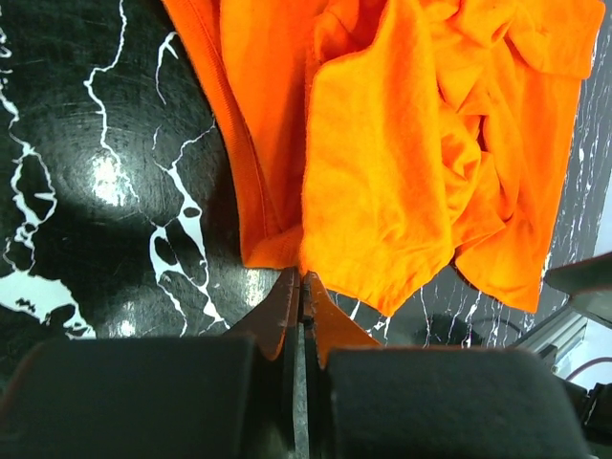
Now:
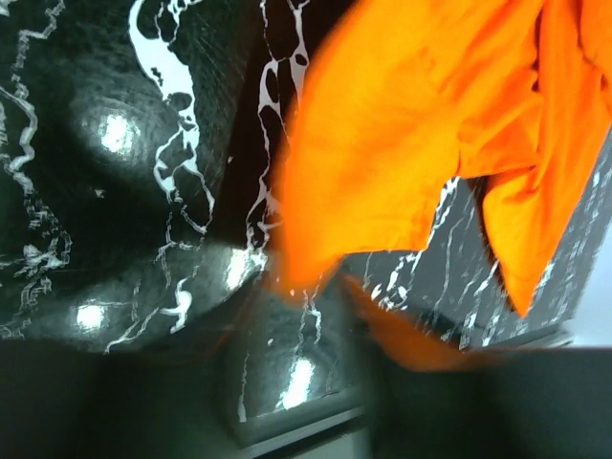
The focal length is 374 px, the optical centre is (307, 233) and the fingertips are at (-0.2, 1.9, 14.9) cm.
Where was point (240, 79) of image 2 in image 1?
[124, 264]
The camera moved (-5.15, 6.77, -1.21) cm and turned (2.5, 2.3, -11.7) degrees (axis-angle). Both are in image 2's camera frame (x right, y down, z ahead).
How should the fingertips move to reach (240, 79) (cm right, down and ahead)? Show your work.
Match in image 1: (124, 264)
Lens distortion: small
Without the rotation = (124, 264) rotated by (-2.5, -2.3, 11.7) degrees = (100, 241)
Disparity in y = 241 - 79 = 162 px
Pixels from centre = 241 - 233 = 8 px
Depth = (focal length * move down - pixels from centre * move ahead) / disparity = (374 * 6.77 - 8 * (-1.21)) / 162 = (2531.98 - (-9.68)) / 162 = 2541.66 / 162 = 15.7 cm
Right of the camera = (x - centre x) * depth / focal length = (240 - 307) * 15.7 / 374 = -2.8 cm
Down from the camera = (y - centre y) * depth / focal length = (79 - 233) * 15.7 / 374 = -6.5 cm
Offset = (right, down, depth) - fingertips = (-2.8, -6.5, 15.7) - (-0.2, 1.9, 14.9) = (-2.6, -8.4, 0.8) cm
Between the fingers? no
